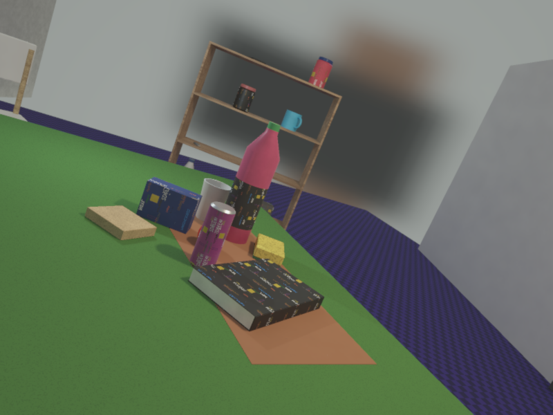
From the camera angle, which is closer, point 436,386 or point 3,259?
point 3,259

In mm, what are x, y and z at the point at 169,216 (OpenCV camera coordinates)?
(-251, 22, 1009)

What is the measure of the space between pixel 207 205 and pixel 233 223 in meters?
0.110

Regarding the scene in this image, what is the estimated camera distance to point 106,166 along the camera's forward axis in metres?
1.287

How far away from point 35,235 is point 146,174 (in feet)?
2.121

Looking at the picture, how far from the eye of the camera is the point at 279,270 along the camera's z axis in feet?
3.125

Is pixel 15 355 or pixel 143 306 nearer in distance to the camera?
pixel 15 355

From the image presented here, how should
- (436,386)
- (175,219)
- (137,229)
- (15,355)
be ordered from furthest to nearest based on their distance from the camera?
(175,219), (137,229), (436,386), (15,355)

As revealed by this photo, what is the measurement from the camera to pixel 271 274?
907mm

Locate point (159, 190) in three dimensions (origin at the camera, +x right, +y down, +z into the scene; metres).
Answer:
(-0.270, -0.039, 0.995)

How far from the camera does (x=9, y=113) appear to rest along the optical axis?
7.731 ft

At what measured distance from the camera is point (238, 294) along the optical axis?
2.495ft

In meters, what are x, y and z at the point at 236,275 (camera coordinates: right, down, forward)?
(-0.078, 0.131, 0.835)

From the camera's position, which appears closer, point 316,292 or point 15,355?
point 15,355

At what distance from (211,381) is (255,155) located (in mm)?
592

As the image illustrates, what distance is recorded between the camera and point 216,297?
0.763 meters

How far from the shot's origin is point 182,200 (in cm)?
99.9

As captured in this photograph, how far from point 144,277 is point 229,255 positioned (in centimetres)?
27.5

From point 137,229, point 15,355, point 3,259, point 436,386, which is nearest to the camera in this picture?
point 15,355

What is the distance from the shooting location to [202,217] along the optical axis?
1155mm

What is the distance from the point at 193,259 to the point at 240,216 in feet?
0.764

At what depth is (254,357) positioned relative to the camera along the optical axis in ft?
2.138

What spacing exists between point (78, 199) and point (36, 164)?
20.8 cm
